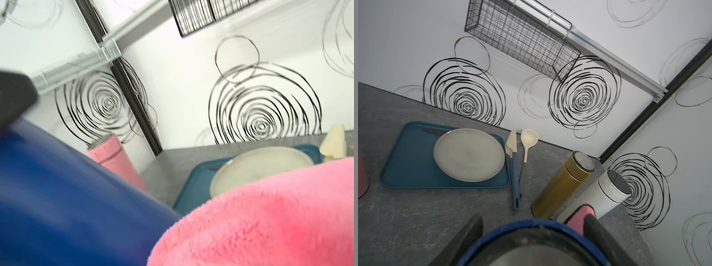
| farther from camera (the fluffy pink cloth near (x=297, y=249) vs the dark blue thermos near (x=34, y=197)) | The dark blue thermos. |
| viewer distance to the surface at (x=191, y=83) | 74cm. |
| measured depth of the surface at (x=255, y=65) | 61cm. |
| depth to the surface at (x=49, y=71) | 65cm. |
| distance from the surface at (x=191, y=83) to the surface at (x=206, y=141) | 20cm. |
